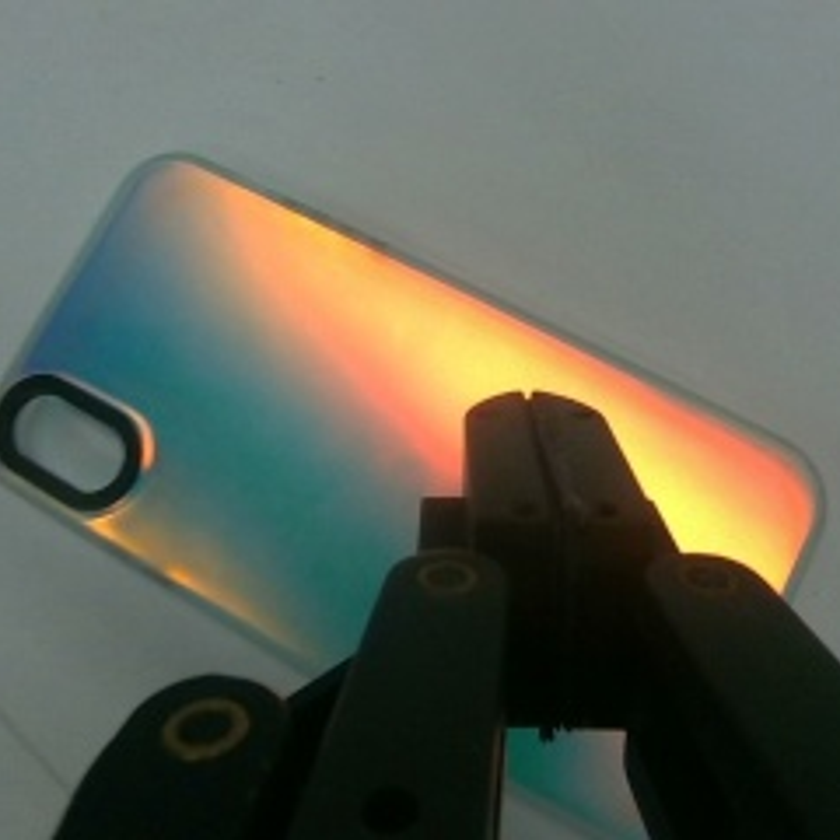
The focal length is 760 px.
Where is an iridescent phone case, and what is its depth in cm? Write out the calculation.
Position in the image: (281, 358)
Opposite edges: (304, 667), (489, 297)
Size in the image = sqrt((489 - 304)^2 + (667 - 297)^2) = 414 px
True size: about 7.8 cm
Depth = focal length * true size / size in the image = 760 * 7.8 / 414 = 14.3 cm
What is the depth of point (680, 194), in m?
0.15
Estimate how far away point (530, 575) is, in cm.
7.6
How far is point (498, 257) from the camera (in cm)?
15.3
